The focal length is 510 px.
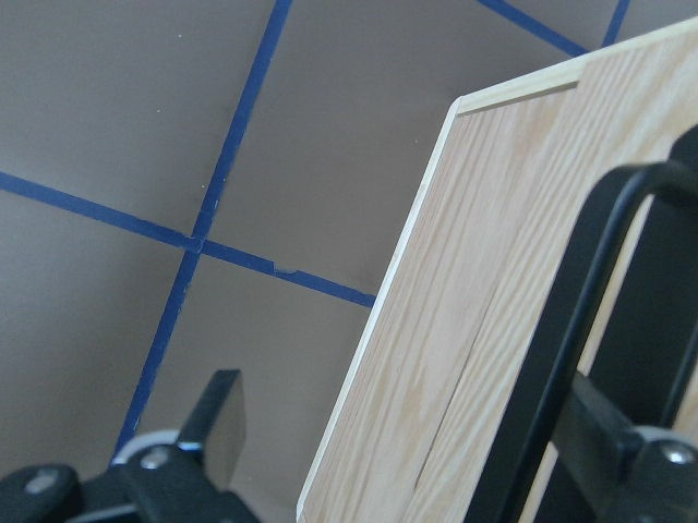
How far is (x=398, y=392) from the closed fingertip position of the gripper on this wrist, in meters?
0.142

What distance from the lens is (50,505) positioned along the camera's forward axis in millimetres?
87

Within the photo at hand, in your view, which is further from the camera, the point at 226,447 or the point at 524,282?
the point at 524,282

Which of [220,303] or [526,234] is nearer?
[526,234]

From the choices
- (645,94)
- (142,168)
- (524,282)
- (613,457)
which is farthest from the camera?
(142,168)

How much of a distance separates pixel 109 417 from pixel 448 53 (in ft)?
1.122

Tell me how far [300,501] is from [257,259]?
0.185 m

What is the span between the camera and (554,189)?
0.223 metres

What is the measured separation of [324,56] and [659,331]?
0.906 ft

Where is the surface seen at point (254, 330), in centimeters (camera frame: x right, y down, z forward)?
(-7.2, 5.0, 35.6)

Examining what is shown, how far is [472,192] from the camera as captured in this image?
29.3cm

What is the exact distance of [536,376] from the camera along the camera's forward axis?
0.130 m

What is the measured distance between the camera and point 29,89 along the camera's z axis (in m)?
0.298

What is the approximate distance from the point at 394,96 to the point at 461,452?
0.240m

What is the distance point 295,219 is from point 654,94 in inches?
8.91

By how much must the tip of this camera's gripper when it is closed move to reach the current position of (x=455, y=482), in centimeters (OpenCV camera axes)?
(3.1, 5.8, 6.2)

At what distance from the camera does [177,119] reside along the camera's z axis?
322 millimetres

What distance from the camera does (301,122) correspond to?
1.122 ft

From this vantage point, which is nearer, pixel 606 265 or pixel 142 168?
pixel 606 265

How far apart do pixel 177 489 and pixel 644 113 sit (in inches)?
7.70

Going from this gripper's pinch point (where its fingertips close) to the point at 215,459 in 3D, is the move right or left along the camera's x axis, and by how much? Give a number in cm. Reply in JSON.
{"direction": "left", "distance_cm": 4.4}

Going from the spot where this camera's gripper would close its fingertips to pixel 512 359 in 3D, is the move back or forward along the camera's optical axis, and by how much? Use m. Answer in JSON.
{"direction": "forward", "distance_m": 0.053}

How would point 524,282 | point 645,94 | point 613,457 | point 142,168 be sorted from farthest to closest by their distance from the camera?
point 142,168, point 524,282, point 645,94, point 613,457

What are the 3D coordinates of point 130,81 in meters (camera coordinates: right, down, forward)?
(-0.139, -0.109, 0.311)

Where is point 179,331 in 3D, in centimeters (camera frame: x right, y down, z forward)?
(-12.0, 4.8, 34.3)

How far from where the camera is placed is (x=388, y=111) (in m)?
0.357

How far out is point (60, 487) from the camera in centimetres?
9.1
